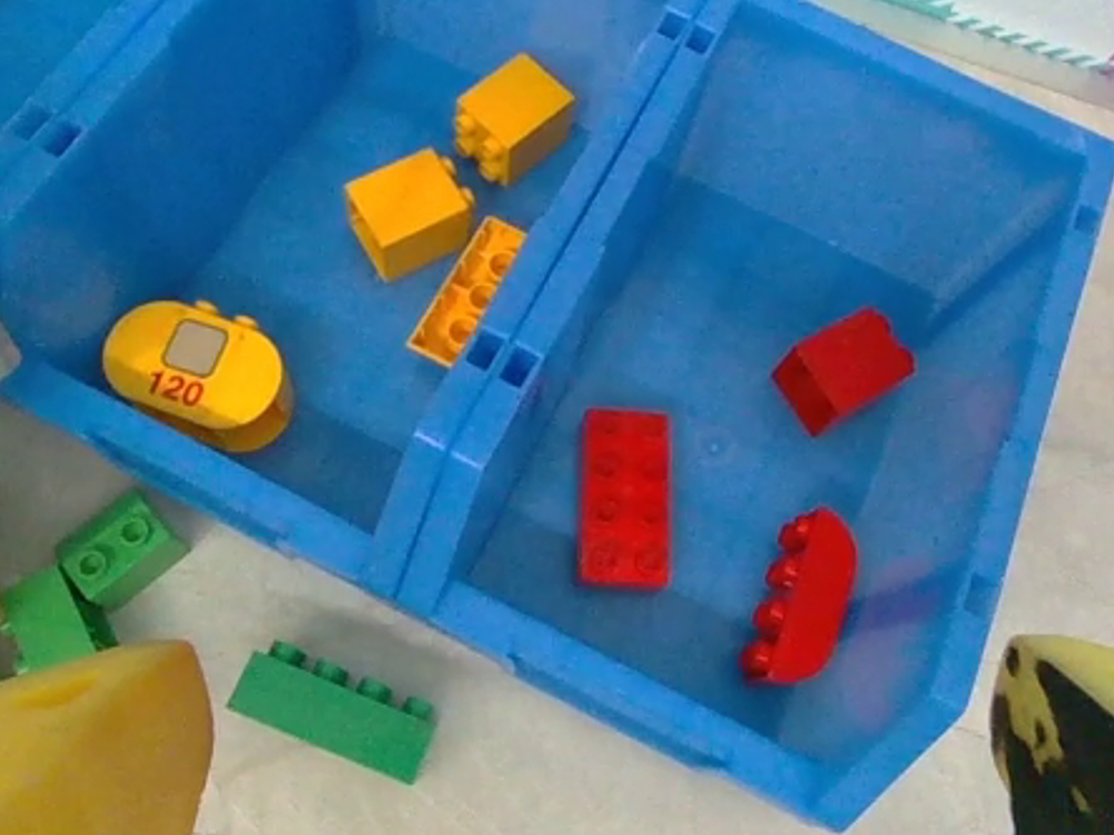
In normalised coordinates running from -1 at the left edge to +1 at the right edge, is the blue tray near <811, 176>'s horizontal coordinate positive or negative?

Positive.

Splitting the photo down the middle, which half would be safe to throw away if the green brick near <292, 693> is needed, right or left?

Right.

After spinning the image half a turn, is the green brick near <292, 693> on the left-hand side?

No.

